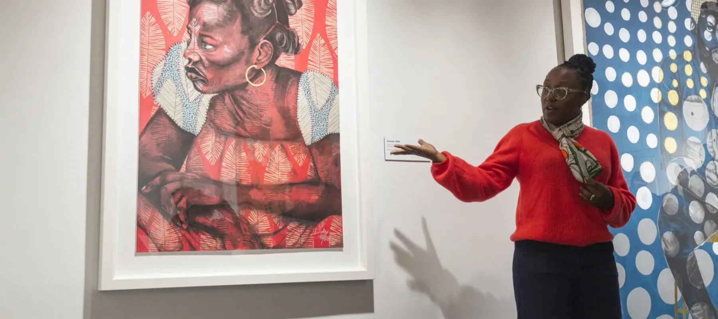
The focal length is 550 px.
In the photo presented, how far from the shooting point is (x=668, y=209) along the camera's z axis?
2039 mm

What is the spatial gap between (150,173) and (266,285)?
42cm

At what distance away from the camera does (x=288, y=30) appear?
159cm

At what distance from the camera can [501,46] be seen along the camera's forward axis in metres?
1.95

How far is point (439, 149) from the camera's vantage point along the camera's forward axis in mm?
1781

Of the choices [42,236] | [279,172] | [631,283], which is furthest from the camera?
[631,283]

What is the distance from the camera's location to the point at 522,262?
1456 millimetres

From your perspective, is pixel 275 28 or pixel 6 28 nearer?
pixel 6 28

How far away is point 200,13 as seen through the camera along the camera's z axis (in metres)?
1.50

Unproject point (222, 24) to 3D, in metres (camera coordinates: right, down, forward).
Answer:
(-0.37, -0.37, 1.51)

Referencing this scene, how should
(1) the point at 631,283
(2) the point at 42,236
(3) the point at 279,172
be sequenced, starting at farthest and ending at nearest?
(1) the point at 631,283 → (3) the point at 279,172 → (2) the point at 42,236

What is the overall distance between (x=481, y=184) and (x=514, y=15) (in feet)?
2.68

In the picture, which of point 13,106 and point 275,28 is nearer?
point 13,106

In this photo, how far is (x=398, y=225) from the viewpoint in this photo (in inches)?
66.2

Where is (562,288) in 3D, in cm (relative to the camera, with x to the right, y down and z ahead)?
(51, 32, 140)

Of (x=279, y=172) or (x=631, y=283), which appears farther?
(x=631, y=283)

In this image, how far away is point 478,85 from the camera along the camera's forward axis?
1886 mm

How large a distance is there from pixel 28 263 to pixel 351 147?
862 millimetres

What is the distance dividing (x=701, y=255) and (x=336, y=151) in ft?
4.78

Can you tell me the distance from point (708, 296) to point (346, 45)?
161 centimetres

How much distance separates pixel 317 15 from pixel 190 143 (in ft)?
1.76

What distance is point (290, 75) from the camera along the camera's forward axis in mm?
1581

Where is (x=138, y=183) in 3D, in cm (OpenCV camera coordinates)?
(-55, 6, 138)
